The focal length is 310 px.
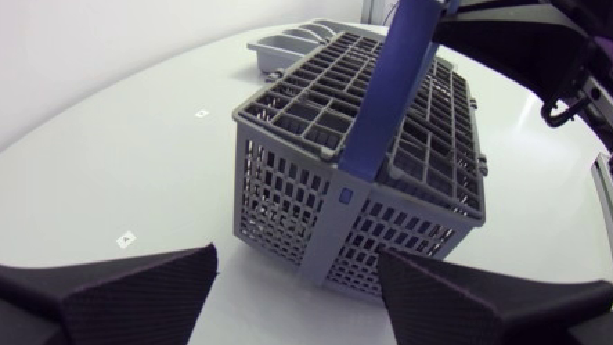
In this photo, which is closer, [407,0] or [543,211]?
[407,0]

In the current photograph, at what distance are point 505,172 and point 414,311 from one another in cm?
39.0

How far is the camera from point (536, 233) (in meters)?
0.288

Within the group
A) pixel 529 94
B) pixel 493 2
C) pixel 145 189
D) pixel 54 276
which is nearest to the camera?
pixel 54 276

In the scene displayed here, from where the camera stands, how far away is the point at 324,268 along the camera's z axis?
0.674 ft

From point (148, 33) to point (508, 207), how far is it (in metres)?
0.716

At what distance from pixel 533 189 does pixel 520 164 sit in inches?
2.24

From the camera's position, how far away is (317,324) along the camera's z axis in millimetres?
215

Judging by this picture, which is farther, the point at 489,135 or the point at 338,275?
the point at 489,135

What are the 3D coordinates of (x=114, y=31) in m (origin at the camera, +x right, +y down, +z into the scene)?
(-0.381, -0.278, 0.490)

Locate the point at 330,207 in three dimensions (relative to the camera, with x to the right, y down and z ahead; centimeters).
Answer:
(1.3, 1.9, 17.0)

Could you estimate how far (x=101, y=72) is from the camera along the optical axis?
50.7 cm

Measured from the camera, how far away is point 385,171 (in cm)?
15.5

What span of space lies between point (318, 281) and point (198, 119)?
11.98 inches

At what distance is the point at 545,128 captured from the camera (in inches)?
19.48

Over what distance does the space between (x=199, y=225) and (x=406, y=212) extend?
0.655ft

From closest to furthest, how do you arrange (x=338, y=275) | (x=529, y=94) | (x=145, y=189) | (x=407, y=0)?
1. (x=407, y=0)
2. (x=338, y=275)
3. (x=145, y=189)
4. (x=529, y=94)

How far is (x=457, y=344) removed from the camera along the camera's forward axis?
0.159 ft

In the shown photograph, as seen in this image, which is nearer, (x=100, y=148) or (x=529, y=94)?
(x=100, y=148)

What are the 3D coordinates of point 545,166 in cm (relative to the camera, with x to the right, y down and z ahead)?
(37.8, -0.9, 39.2)

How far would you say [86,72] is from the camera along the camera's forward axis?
0.475 meters

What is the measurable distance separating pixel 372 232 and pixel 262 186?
71mm

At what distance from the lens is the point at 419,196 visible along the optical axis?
0.152 metres
